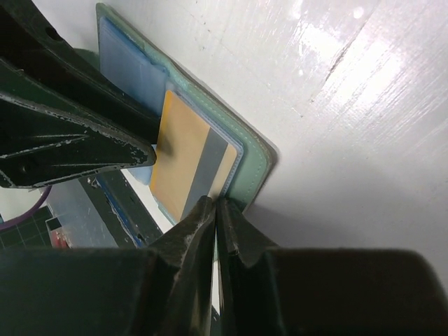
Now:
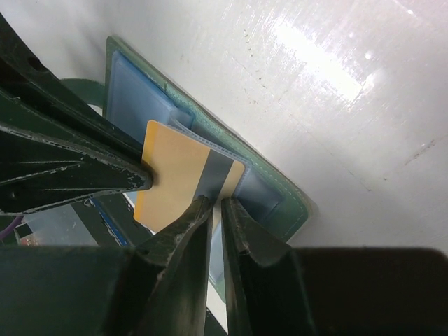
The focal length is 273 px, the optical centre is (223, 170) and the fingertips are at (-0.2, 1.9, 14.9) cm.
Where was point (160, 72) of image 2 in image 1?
[139, 31]
